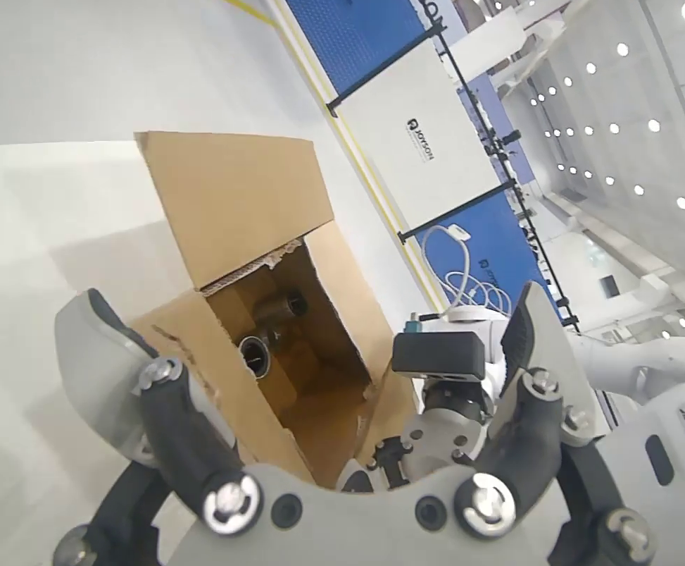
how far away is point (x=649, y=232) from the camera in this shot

Approx. 5.91 meters

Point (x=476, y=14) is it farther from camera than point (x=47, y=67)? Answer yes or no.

Yes

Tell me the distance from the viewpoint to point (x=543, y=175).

Approx. 7.09 meters

